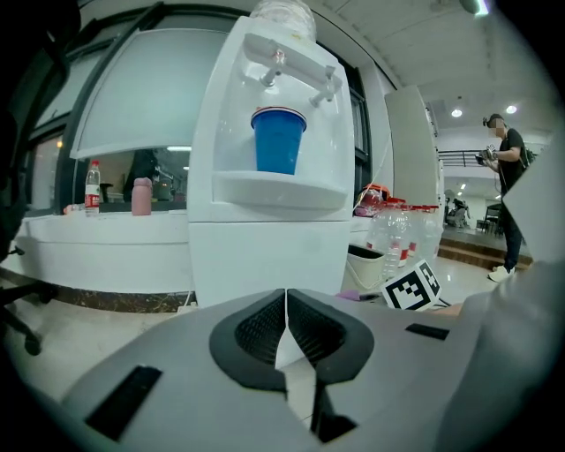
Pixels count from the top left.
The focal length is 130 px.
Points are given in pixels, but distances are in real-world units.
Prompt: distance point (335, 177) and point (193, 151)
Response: 9.8in

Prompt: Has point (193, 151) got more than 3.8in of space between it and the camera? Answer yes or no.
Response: yes

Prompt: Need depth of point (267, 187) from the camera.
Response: 5.8in

